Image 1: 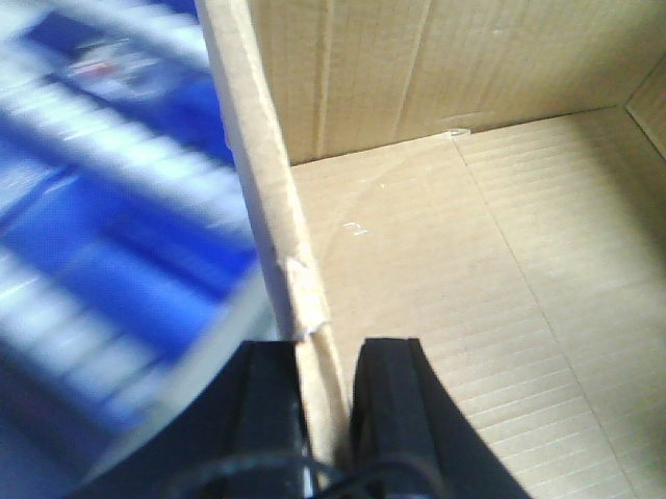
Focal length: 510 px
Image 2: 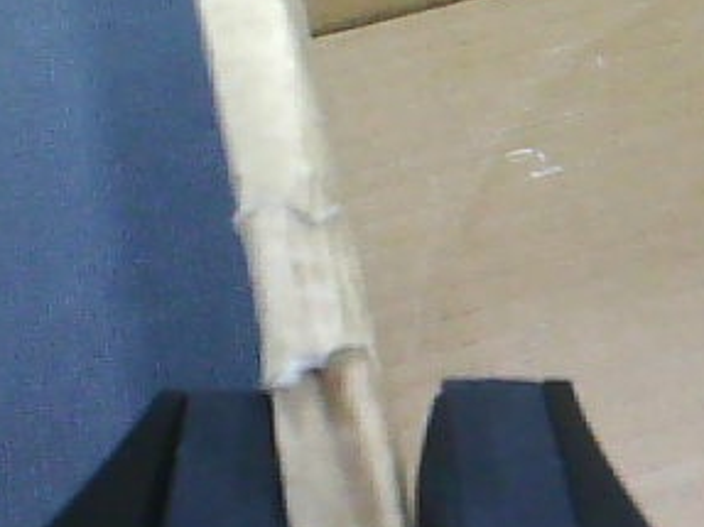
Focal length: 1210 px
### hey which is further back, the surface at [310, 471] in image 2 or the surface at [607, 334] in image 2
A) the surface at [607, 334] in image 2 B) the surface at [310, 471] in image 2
A

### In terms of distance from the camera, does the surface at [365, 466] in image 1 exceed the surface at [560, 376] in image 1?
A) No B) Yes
A

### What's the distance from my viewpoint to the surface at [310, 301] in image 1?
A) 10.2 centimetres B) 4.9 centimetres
A

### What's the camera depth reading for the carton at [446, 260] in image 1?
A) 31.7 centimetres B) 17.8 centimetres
A

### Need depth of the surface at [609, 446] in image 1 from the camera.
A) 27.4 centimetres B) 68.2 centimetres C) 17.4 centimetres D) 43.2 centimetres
A

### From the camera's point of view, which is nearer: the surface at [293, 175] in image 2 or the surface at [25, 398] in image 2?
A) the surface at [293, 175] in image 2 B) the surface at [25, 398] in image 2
A

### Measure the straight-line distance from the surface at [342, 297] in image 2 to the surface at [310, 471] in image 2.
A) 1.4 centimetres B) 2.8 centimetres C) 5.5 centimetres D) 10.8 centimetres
A

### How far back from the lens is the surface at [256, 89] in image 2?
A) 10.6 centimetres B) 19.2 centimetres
A

